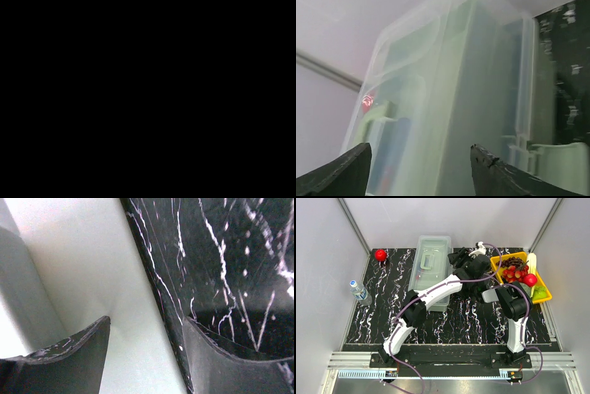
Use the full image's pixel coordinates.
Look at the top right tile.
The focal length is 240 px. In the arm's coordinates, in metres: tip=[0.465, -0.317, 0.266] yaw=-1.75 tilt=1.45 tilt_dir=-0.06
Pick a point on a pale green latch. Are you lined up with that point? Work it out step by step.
Pale green latch: pixel (555, 159)
Where the gripper would land if it went straight down: (470, 170)
Error right in the image ≈ 0.037 m
Error up in the image ≈ 0.025 m
Image right, in the arm's axes = (cos(yaw), sin(yaw)) = (cos(-1.75), sin(-1.75)) = (-0.178, -0.984)
Image up, in the arm's axes = (-sin(yaw), cos(yaw)) = (0.984, -0.178)
Move = error right · image right + error up · image up = 0.037 · (-0.178, -0.984) + 0.025 · (0.984, -0.178) = (0.018, -0.041) m
Target = tip + move = (0.465, -0.317) + (0.018, -0.041) = (0.483, -0.358) m
Length of the move = √(0.018² + (-0.041)²) = 0.045 m
Lined up (within 0.02 m)? 0.045 ≥ 0.02, so no
